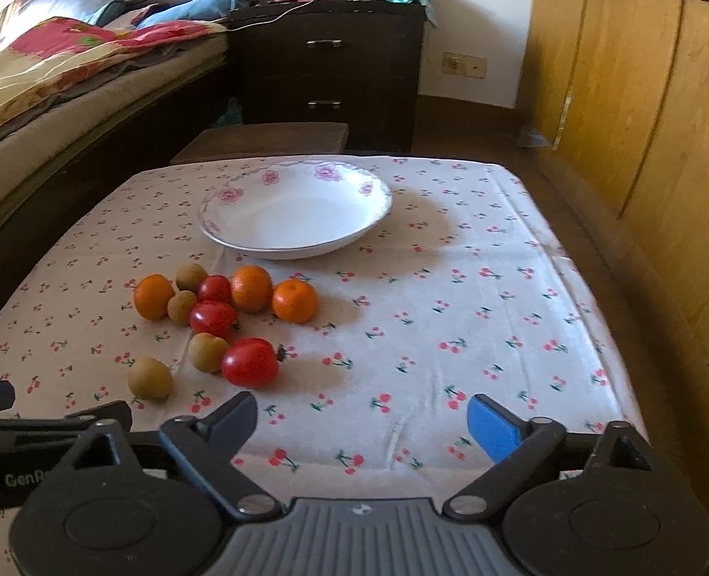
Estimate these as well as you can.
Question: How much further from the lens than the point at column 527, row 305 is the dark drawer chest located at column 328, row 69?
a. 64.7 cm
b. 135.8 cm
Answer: a

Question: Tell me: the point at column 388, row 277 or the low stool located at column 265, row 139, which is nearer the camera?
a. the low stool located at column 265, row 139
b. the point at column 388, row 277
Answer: b

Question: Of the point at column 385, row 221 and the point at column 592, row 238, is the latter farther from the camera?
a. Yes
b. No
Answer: a

